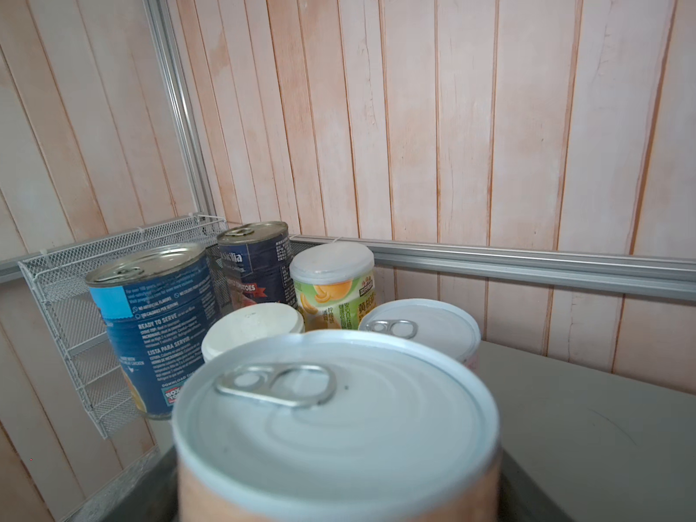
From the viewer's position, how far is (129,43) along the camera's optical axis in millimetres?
563

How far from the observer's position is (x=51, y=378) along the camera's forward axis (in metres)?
0.518

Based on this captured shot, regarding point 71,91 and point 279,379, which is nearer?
point 279,379

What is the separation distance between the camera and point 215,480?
0.055 metres

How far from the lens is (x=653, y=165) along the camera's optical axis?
1.015 feet

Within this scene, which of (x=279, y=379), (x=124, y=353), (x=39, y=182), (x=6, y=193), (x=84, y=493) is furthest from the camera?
(x=84, y=493)

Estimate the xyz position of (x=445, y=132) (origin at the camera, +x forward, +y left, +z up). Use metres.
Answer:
(0.400, -0.130, 0.163)

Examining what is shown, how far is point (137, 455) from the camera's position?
65.2 cm

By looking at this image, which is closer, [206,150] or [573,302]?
[573,302]

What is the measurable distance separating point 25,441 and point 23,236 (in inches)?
13.73

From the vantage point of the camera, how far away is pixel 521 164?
366mm

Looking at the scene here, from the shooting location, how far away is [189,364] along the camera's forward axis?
0.217m

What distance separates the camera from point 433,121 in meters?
0.404

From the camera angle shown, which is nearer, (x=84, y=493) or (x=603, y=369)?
(x=603, y=369)

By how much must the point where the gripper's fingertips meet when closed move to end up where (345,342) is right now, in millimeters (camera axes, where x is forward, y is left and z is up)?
(8, -6, 22)

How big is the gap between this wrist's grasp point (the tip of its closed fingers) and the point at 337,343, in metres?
0.023

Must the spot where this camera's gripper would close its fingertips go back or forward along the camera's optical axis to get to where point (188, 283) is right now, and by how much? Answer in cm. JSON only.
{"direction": "forward", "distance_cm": 11.5}

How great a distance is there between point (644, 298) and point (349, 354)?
0.407 m

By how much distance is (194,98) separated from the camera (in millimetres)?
635

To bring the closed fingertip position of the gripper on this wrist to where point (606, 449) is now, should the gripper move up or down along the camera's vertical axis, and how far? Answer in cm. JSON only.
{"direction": "down", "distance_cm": 5.0}

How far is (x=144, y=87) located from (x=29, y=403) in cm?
61.5

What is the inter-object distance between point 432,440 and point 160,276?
0.199m

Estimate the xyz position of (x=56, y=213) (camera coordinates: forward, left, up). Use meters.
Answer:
(0.500, 0.536, 0.081)

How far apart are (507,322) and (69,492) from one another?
86.7 cm

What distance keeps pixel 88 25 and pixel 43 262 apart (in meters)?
0.425

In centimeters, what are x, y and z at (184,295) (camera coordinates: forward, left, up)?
(20.8, 12.1, -2.4)

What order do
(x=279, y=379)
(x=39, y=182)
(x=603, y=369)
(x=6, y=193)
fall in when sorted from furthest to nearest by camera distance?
(x=39, y=182)
(x=6, y=193)
(x=603, y=369)
(x=279, y=379)
